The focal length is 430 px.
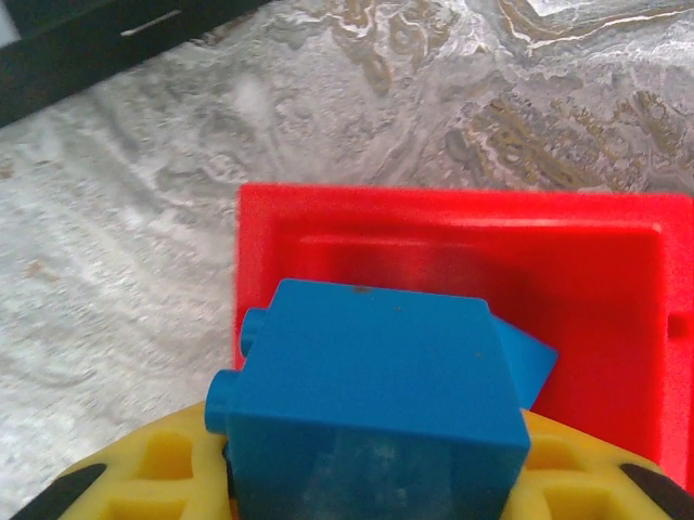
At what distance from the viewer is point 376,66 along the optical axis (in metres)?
0.187

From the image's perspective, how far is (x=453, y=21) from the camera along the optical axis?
0.614ft

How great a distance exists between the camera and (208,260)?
0.607 ft

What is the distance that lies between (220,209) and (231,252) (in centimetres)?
1.9

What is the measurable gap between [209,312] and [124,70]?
0.112 metres

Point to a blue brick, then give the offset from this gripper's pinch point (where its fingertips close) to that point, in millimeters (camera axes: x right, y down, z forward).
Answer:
(369, 379), offset (1, -19, -34)

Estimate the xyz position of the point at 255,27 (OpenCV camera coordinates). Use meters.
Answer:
(-0.043, -0.103, 0.185)

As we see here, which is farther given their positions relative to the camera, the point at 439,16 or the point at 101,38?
the point at 439,16

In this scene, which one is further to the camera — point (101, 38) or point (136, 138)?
point (136, 138)

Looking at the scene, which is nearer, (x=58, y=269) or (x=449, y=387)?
(x=449, y=387)

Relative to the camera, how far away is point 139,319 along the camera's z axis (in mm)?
184

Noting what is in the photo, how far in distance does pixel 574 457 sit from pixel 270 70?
18.0 cm

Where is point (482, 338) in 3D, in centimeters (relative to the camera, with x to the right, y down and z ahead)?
(2.1, 1.2, 6.8)

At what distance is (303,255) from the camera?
4.70 inches

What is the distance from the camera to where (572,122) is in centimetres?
18.8

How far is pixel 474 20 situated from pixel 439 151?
0.200 feet

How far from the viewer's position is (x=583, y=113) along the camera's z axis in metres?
0.188

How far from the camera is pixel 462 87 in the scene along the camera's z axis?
0.615 feet
